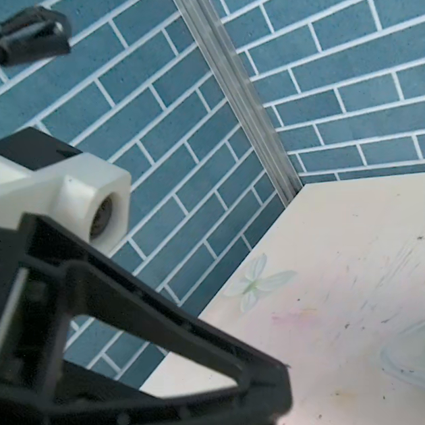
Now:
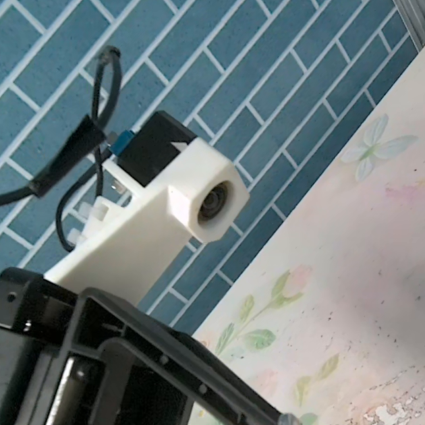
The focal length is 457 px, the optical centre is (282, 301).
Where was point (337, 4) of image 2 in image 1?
[215, 162]
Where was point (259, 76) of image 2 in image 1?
[142, 215]
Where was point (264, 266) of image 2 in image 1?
hidden
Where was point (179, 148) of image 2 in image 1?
moved
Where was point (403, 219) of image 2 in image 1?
[293, 343]
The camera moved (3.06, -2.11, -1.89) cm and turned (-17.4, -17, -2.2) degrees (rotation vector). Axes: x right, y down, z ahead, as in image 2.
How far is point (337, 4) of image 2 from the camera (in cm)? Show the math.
Same point in image 1: (215, 162)
Lens distortion: small, but non-square pixels can throw off triangulation
Estimated depth ≈ 62.9 cm
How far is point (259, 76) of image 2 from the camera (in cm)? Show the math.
Same point in image 1: (142, 215)
Lens distortion: small, but non-square pixels can throw off triangulation
Estimated depth ≈ 61.3 cm
